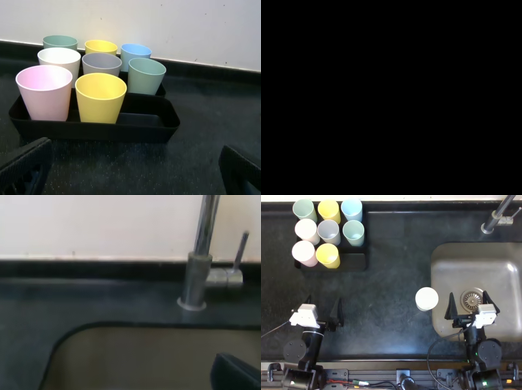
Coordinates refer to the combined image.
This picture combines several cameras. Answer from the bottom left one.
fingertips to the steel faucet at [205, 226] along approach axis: 28.0 cm
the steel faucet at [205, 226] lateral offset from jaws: Right 15.5 cm
